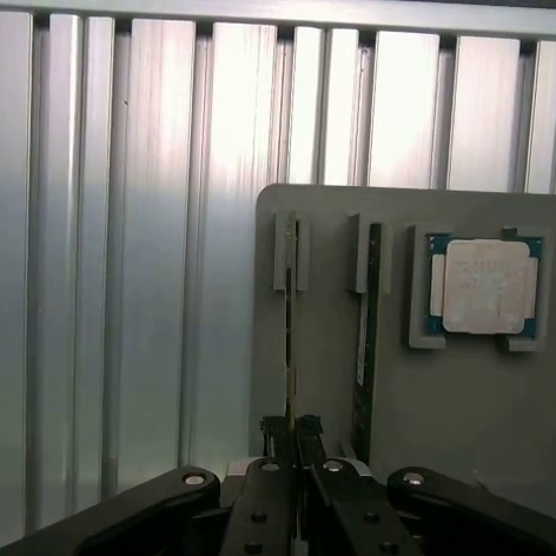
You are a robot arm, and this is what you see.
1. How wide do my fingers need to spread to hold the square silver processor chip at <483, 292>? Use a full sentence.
The span of the square silver processor chip at <483, 292> from edge to edge is 0.048 m.
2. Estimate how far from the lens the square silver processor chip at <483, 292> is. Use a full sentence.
In this image, the depth of the square silver processor chip at <483, 292> is roughly 0.213 m.
